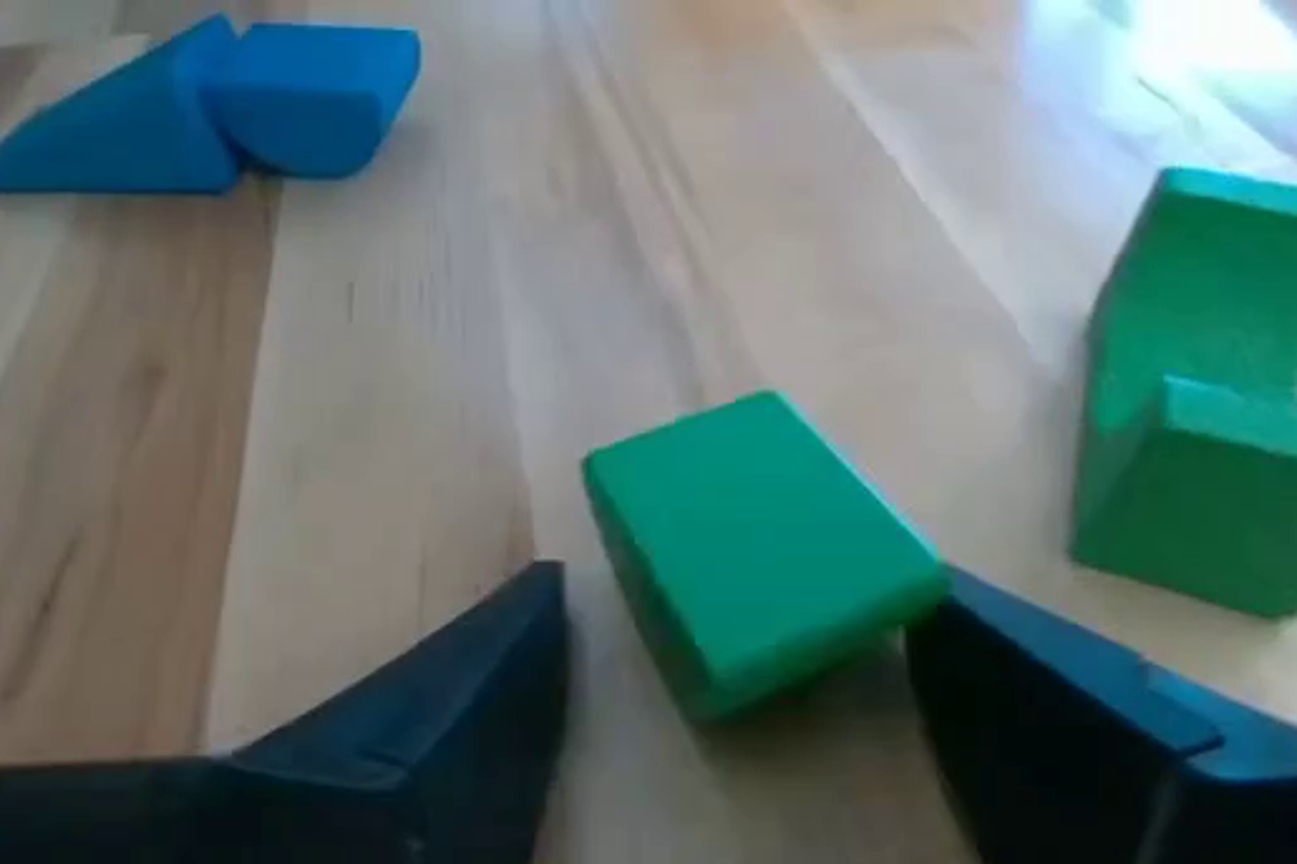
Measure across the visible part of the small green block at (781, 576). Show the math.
True size ≈ 3.3 cm
Endpoints: (701, 412), (825, 666)
Size in pixels = √((825 − 701)² + (666 − 412)²) = 283 px
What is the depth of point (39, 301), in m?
0.155
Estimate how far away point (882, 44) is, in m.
0.219
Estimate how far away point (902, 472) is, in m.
0.127
